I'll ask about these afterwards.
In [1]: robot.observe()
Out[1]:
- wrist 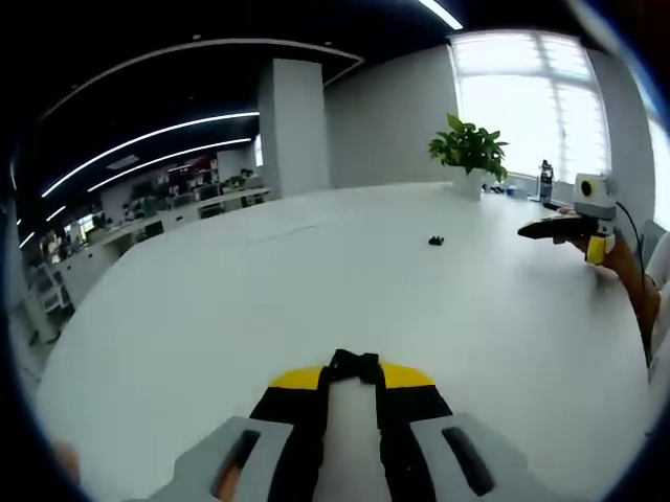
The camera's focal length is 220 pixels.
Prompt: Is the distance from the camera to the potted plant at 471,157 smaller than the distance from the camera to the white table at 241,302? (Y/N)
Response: N

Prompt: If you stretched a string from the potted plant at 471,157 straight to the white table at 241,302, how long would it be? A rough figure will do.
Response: About 0.94 m

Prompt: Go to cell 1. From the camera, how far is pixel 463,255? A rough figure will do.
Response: About 0.27 m

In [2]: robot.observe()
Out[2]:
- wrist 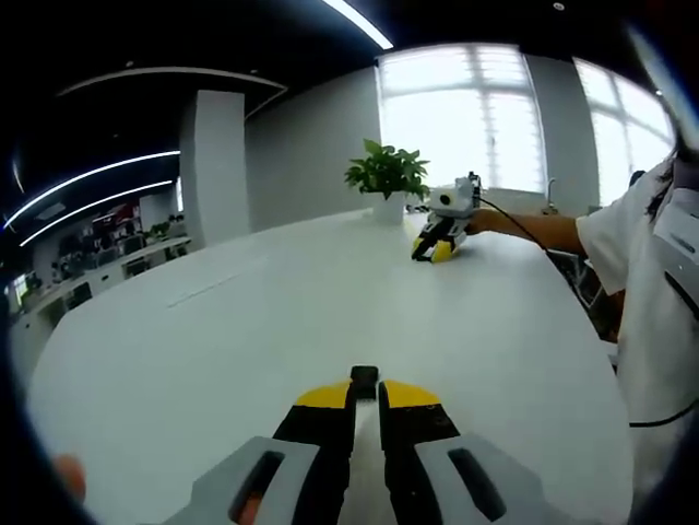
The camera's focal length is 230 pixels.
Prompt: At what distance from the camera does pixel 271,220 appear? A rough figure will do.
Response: About 3.10 m

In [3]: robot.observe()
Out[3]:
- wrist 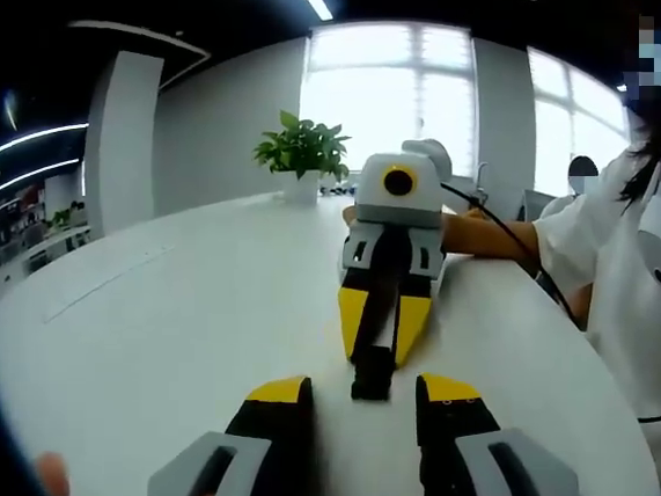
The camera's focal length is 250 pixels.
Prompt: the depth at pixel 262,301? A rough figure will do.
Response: About 0.22 m

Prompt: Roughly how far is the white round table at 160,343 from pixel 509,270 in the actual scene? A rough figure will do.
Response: About 0.40 m

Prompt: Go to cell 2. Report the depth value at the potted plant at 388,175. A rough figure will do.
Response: About 0.89 m

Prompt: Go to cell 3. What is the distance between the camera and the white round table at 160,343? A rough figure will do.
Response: About 0.15 m

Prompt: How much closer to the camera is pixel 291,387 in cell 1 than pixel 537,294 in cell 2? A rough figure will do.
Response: 0.16 m

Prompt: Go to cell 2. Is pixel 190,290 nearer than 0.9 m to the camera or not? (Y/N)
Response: Y

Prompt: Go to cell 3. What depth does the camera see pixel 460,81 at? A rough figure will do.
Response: About 1.74 m

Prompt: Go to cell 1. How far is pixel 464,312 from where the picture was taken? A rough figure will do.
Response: About 0.16 m

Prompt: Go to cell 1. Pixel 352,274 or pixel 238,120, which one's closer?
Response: Pixel 352,274

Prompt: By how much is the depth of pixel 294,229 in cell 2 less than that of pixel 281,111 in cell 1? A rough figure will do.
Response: 1.16 m

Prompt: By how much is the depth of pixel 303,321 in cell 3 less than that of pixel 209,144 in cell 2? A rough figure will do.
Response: 1.73 m

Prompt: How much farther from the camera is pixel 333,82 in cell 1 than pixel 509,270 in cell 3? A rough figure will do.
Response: 2.34 m

